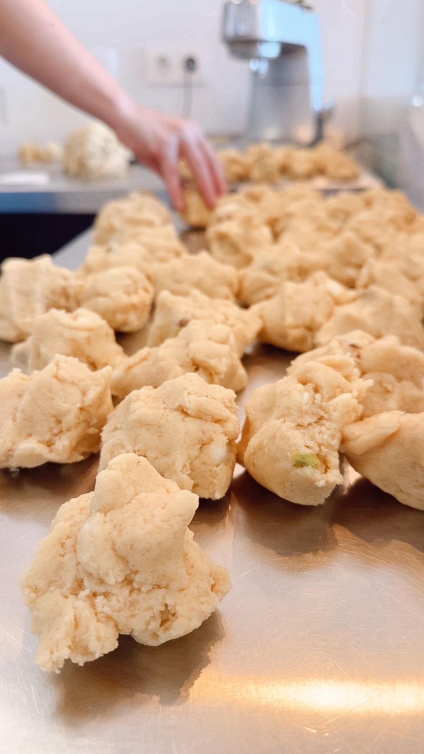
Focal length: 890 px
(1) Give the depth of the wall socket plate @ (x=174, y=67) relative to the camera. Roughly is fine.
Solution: About 91 inches from the camera.
